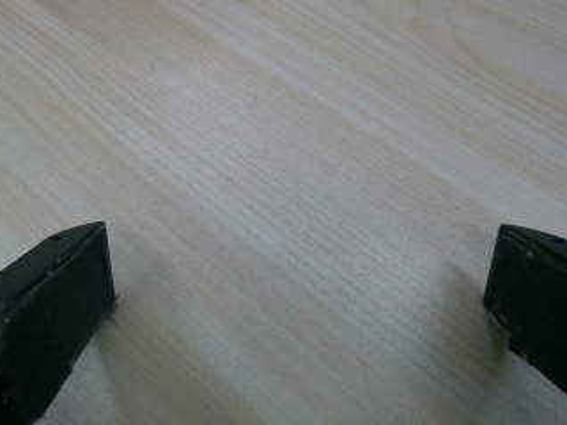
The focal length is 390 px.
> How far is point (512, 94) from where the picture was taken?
Point (512, 94) has a depth from the camera of 15.8 cm.
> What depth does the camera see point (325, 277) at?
The distance between the camera and point (325, 277) comes out to 12.4 cm.
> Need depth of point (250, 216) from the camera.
In camera coordinates, point (250, 216) has a depth of 13.2 cm.
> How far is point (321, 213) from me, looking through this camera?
Point (321, 213) has a depth from the camera of 13.3 cm.
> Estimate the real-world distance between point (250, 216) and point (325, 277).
Taking depth into account, point (250, 216) and point (325, 277) are 3.2 cm apart.
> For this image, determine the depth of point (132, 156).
Seen from the camera, point (132, 156) lies at a depth of 14.0 cm.
